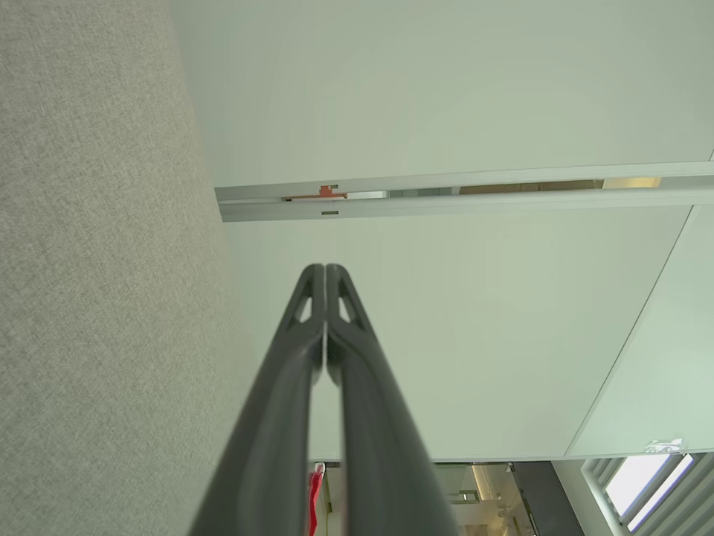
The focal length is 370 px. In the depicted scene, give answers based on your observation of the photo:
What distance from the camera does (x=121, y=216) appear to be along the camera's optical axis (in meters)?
0.216

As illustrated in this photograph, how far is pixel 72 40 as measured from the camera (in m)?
0.175

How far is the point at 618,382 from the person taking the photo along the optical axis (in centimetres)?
110.8

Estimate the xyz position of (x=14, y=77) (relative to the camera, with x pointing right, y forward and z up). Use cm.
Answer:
(-15.5, 13.9, 8.7)

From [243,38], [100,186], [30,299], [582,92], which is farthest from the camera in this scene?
[582,92]

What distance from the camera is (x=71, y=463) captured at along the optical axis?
0.173 meters

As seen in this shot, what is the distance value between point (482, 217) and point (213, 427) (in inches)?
25.82

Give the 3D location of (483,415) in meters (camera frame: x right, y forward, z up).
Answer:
(0.376, 1.150, -0.441)

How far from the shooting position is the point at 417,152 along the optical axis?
71.1 centimetres

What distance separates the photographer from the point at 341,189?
0.743 m

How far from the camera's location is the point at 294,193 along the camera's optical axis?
741 mm

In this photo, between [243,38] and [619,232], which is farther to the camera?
[619,232]

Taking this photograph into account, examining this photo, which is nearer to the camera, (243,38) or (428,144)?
(243,38)

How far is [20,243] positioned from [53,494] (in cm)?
12.6

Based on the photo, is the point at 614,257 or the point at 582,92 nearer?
the point at 582,92

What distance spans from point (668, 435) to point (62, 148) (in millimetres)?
1656

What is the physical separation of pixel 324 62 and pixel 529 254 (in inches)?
23.33

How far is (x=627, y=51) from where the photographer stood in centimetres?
63.6

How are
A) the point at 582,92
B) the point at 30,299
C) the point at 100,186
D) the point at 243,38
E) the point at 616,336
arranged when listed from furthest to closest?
the point at 616,336, the point at 582,92, the point at 243,38, the point at 100,186, the point at 30,299

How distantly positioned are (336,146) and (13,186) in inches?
23.61

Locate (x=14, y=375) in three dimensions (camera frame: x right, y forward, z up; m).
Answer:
(-0.152, 0.141, -0.049)

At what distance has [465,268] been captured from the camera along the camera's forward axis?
85.9cm

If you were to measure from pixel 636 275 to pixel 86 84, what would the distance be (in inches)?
42.45
